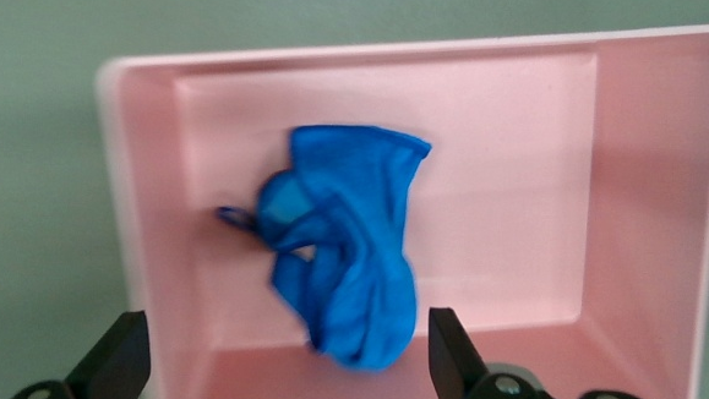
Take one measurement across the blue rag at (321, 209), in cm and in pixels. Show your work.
Real span ~ 16.0 cm
Opposite edges: (311, 345), (328, 125)
Apparent span = sqrt((328 - 311)**2 + (345 - 125)**2) = 221 px
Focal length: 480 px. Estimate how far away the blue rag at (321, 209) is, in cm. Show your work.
Distance = focal length * real span / apparent span = 480 * 16.0 / 221 = 34.8 cm
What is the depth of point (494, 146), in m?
0.349
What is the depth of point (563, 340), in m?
0.360
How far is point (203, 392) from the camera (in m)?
0.329
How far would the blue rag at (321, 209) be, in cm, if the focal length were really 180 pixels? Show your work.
Distance = focal length * real span / apparent span = 180 * 16.0 / 221 = 13.0 cm
